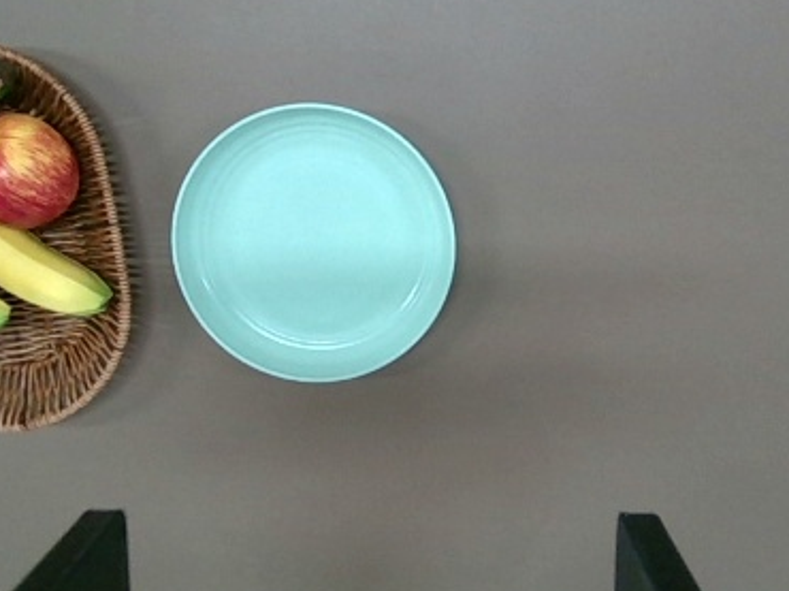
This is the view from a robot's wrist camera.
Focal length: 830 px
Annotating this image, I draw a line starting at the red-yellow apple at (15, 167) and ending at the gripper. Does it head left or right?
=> right
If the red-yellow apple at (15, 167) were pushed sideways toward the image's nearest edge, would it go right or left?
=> left
